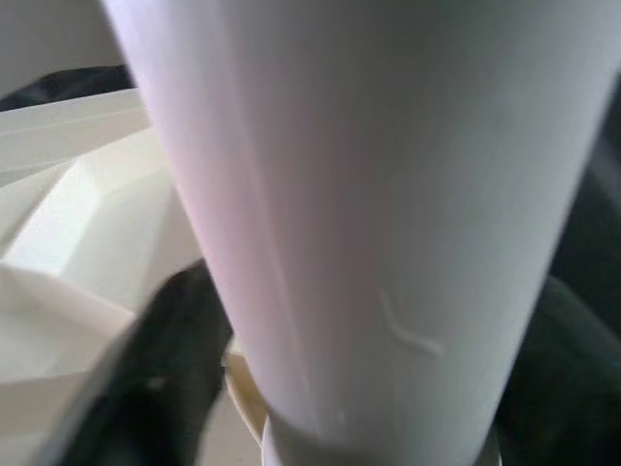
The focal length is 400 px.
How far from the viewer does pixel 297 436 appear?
0.063 meters

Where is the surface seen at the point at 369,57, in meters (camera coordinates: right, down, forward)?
(0.006, -0.018, 0.040)

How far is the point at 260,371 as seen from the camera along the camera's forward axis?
2.42 inches

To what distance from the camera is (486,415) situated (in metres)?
0.061

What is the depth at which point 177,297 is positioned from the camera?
0.069 m

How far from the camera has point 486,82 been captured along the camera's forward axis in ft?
0.133

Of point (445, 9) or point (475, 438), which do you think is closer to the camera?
point (445, 9)

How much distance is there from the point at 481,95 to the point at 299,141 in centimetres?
2.0

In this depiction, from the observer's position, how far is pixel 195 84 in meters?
0.047

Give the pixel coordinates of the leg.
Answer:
(362, 192)

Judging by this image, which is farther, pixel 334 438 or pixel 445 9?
pixel 334 438

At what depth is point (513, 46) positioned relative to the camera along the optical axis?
1.52 inches

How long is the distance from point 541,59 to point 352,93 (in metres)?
0.019

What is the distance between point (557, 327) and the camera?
0.199ft

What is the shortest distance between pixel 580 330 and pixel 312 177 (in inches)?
1.88

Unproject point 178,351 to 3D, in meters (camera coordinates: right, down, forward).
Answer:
(-0.020, 0.018, 0.062)

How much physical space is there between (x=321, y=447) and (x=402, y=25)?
0.192 feet
